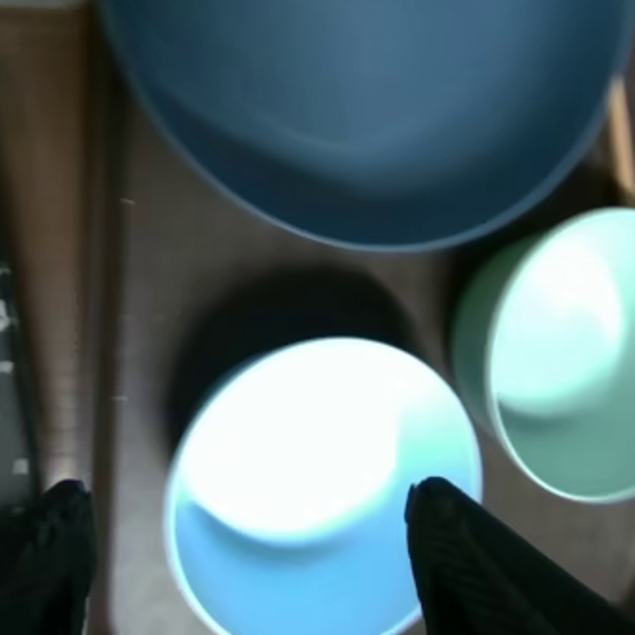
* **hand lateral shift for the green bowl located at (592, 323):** 0.16 m to the right.
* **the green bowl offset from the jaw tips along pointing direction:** 0.19 m.
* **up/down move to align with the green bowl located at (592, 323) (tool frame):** 0.07 m down.
